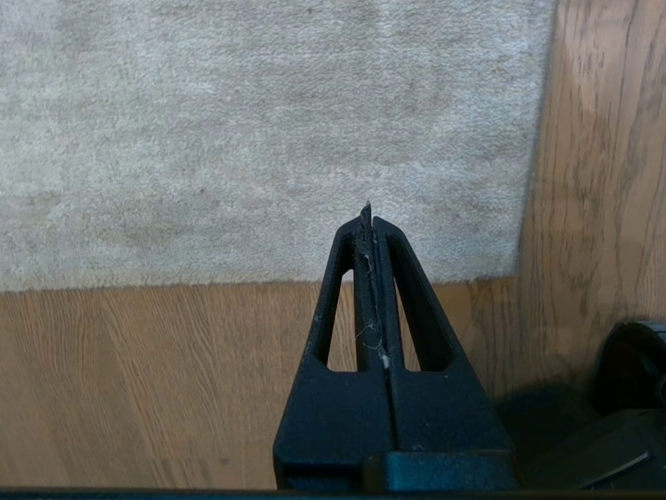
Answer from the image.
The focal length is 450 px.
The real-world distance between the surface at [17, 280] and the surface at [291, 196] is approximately 351 millimeters.
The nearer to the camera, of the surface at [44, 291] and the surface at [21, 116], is the surface at [21, 116].
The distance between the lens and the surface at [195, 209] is 481 millimeters.
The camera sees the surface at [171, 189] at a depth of 473 millimeters.
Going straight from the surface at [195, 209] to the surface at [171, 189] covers 32 millimeters.
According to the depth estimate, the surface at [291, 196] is 474 millimeters from the camera.
